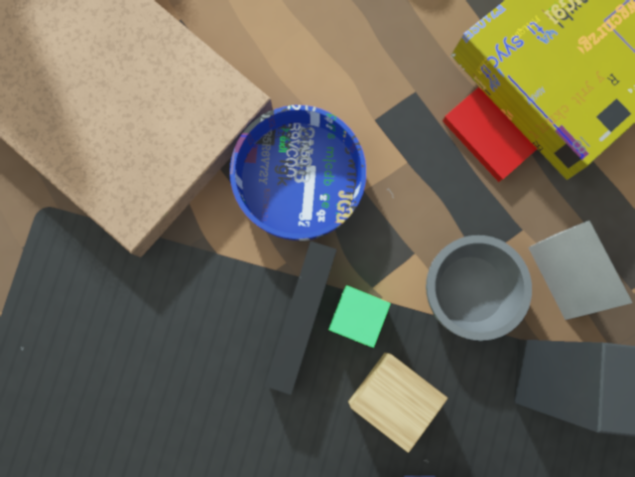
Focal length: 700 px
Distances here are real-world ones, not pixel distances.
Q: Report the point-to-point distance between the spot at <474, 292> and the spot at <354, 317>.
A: 69 millimeters
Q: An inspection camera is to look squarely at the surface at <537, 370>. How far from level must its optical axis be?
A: 0 degrees
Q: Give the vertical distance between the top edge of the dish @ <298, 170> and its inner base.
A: 20 millimeters
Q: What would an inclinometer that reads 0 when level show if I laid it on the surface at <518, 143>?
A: 0 degrees
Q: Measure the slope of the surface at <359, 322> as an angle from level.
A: 0 degrees
